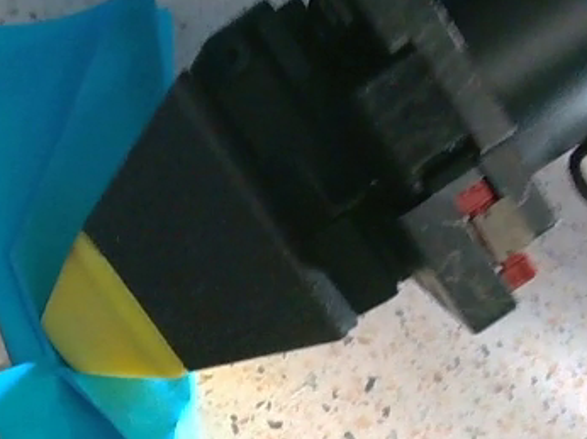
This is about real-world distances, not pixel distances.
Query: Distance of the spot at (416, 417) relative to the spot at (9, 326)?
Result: 11.8 cm
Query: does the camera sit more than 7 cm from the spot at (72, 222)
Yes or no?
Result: yes
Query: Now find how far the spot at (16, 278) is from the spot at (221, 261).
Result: 6.4 cm
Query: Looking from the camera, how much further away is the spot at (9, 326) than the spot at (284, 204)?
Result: 2.4 cm
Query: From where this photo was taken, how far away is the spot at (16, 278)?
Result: 16.0 cm
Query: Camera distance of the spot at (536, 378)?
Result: 22.4 cm
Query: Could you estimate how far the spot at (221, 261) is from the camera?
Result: 12.7 cm
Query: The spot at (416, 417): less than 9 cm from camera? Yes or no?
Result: no
